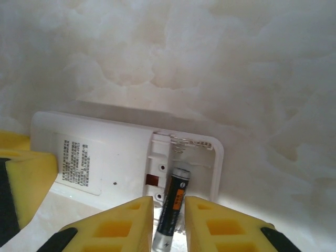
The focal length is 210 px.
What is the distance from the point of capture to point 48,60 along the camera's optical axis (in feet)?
0.49

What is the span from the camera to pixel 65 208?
0.496ft

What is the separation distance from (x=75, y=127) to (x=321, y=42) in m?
0.14

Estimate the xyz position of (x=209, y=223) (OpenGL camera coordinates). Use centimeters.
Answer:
(1.4, -3.2, -7.0)

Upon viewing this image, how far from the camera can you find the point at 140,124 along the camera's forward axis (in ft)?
0.42

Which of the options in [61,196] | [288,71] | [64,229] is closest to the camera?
[64,229]

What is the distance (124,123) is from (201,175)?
5.4cm

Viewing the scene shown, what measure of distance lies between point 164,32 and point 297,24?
6.7cm

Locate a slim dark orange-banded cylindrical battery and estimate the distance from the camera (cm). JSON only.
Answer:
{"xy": [175, 192], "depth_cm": 10.5}

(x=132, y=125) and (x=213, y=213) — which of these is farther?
(x=132, y=125)

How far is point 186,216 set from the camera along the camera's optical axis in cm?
8.6

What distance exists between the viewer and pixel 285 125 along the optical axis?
0.328ft

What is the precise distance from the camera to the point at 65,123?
4.97 inches

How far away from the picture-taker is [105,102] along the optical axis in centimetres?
13.5

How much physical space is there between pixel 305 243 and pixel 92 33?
0.17 meters

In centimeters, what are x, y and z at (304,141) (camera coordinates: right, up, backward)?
(6.5, -0.6, -9.7)

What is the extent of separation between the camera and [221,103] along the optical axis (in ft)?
0.36

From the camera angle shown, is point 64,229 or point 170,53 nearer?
point 64,229
